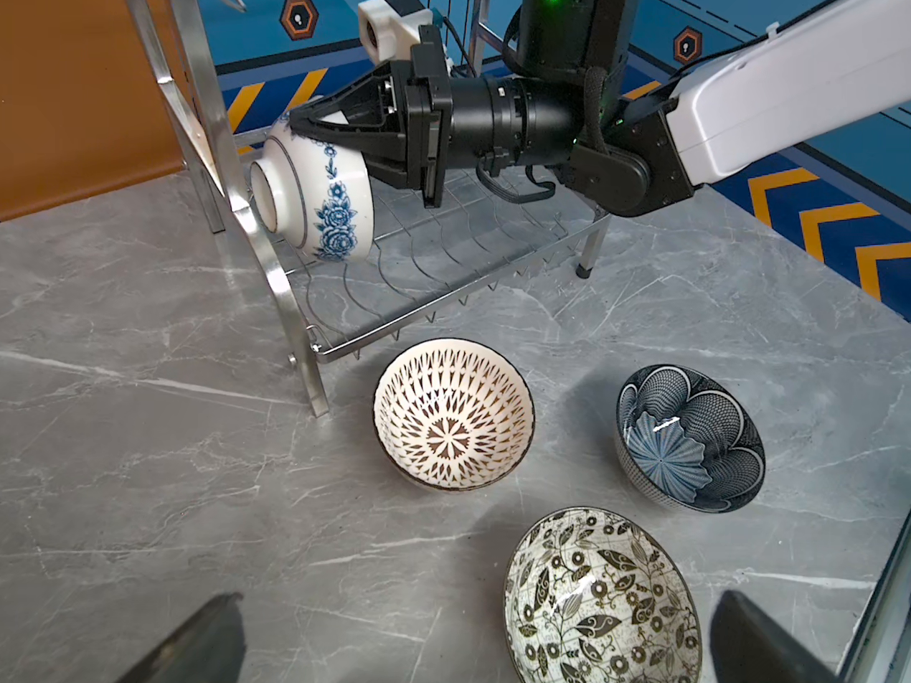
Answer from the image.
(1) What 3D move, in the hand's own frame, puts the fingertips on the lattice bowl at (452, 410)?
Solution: Left 2.2 cm / down 12.8 cm / forward 25.9 cm.
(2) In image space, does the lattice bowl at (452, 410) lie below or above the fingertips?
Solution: Above.
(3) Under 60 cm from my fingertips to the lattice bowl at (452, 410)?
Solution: Yes.
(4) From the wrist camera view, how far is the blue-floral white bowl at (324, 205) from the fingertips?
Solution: About 29.3 cm.
